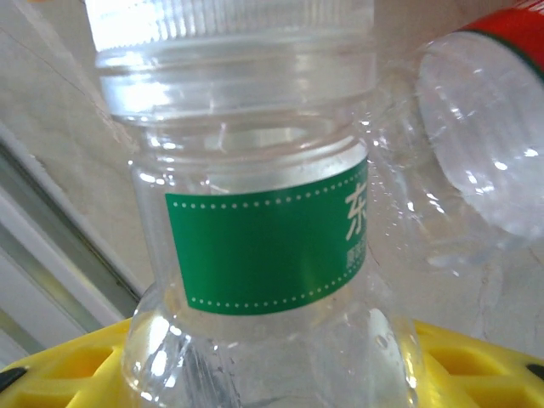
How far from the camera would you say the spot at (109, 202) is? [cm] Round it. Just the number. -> 13
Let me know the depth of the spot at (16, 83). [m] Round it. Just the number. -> 0.11
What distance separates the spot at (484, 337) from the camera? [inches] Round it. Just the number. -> 6
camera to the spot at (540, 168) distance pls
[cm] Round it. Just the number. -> 7
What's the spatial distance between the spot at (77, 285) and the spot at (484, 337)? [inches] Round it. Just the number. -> 8
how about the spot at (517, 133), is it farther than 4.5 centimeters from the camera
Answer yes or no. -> yes
